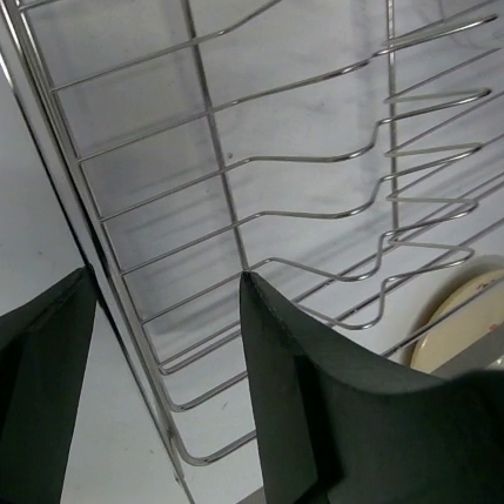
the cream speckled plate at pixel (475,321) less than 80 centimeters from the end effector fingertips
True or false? true
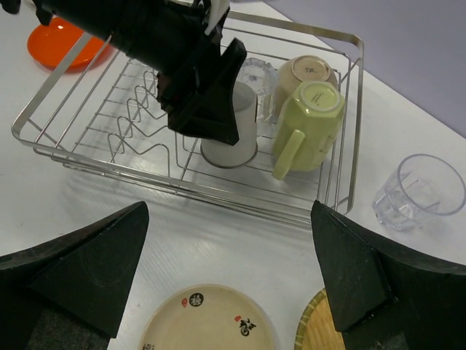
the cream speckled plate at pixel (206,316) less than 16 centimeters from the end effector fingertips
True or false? false
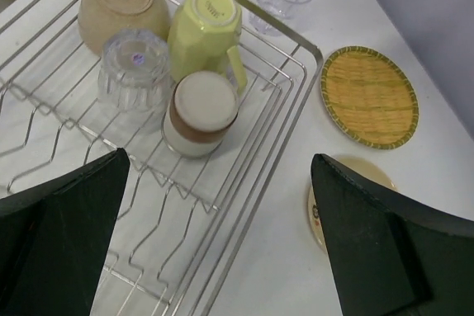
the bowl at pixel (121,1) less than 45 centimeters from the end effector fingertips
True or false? true
